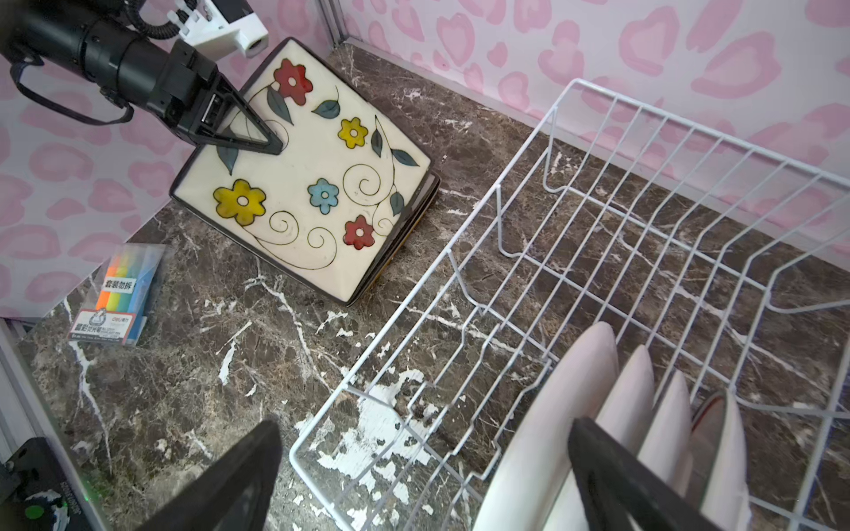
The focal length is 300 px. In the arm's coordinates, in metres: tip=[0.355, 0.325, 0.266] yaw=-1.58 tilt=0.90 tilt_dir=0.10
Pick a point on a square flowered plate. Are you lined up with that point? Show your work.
Square flowered plate: at (323, 207)
Where the gripper would land, going straight down: (449, 418)
Gap right in the image: about -0.137 m
Gap up in the image: about 0.213 m
Image right, in the arm's axes = (cos(yaw), sin(yaw)) = (cos(-1.58), sin(-1.58)) = (-0.009, -1.000)
Image up, in the arm's axes = (-sin(yaw), cos(yaw)) = (1.000, -0.009)
Move = gap right * image right + gap up * image up = -0.137 * (-0.009, -1.000) + 0.213 * (1.000, -0.009) = (0.214, 0.135) m
Goal = tip + move = (0.355, 0.325) + (0.214, 0.135) = (0.569, 0.460) m
Length of the move = sqrt(0.214^2 + 0.135^2) = 0.253 m
Lined up (within 0.02 m)? 0.253 >= 0.02, so no
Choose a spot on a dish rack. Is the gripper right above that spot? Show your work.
Dish rack: at (582, 242)
Where the gripper would land, going straight down: (449, 418)
Gap right in the image: about 0.177 m
Gap up in the image: about 0.190 m
Image right, in the arm's axes = (cos(yaw), sin(yaw)) = (cos(-1.58), sin(-1.58)) = (-0.009, -1.000)
Image up, in the arm's axes = (-sin(yaw), cos(yaw)) = (1.000, -0.009)
Move = gap right * image right + gap up * image up = 0.177 * (-0.009, -1.000) + 0.190 * (1.000, -0.009) = (0.188, -0.179) m
Goal = tip + move = (0.355, 0.325) + (0.188, -0.179) = (0.543, 0.146) m
Length of the move = sqrt(0.188^2 + (-0.179)^2) = 0.260 m
Lined up (within 0.02 m)? 0.260 >= 0.02, so no
